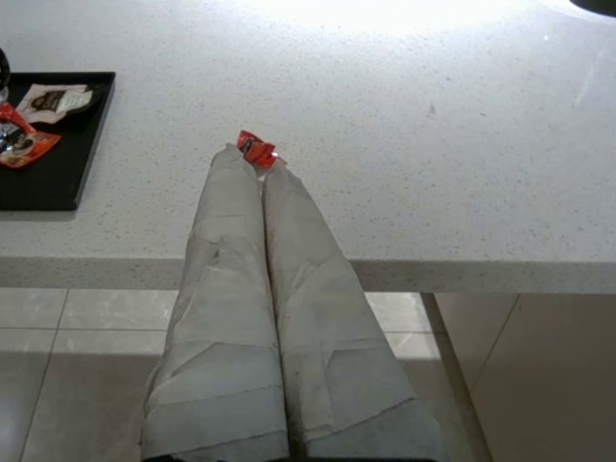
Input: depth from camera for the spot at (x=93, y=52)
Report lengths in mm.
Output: 702
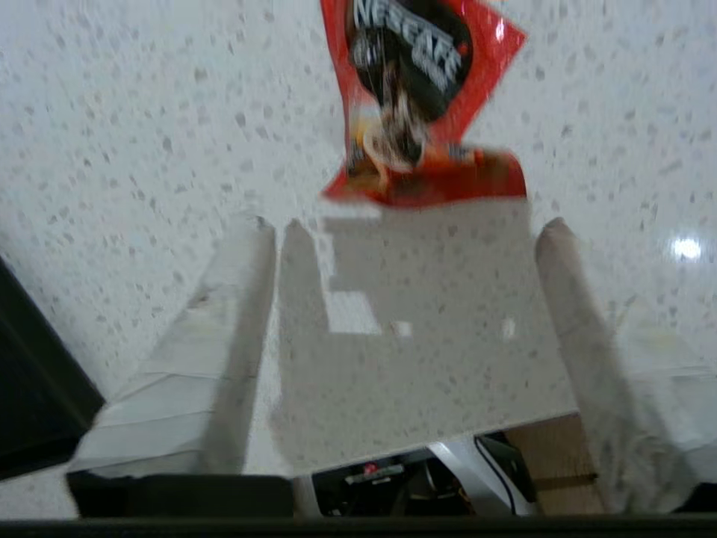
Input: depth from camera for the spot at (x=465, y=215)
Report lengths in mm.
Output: 149
